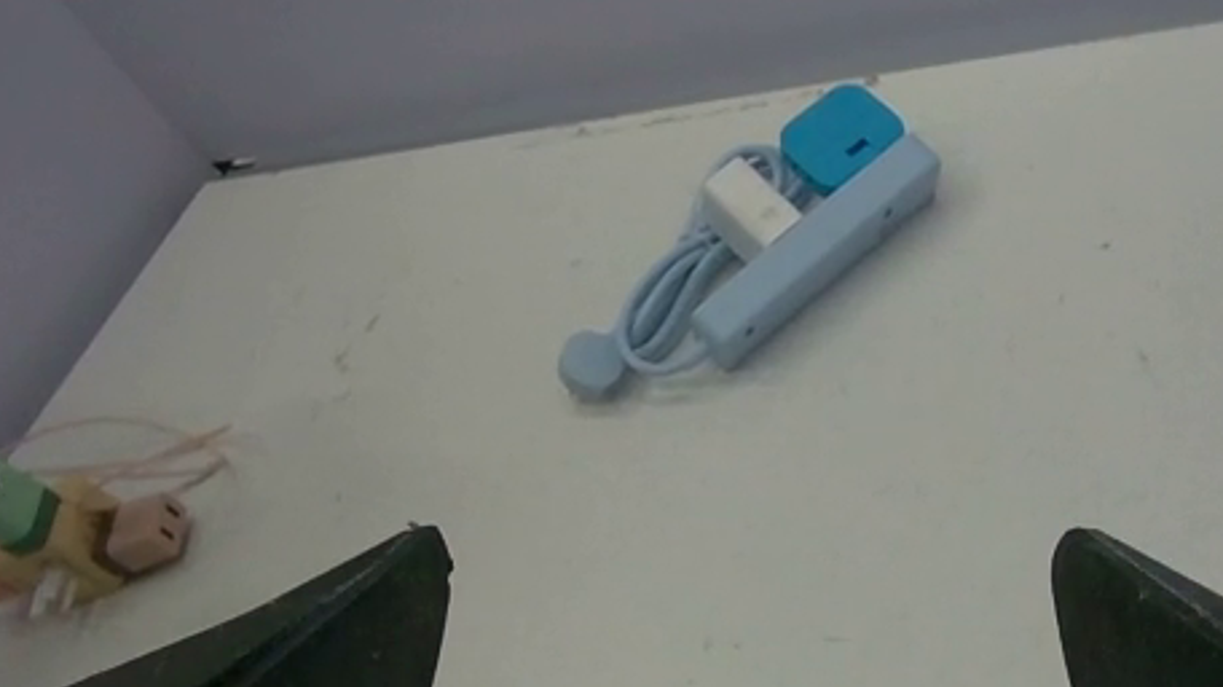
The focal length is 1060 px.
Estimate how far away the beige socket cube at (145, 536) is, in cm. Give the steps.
Real size ≈ 4.4 cm
Opposite edges: (133, 500), (155, 566)
Size in pixels = √((155 - 133)² + (566 - 500)²) = 70 px
Distance = focal length × real size / size in pixels = 1060 × 4.4 / 70 = 66.6 cm
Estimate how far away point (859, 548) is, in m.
0.509
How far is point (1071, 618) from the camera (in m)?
0.143
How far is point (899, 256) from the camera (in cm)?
61.6
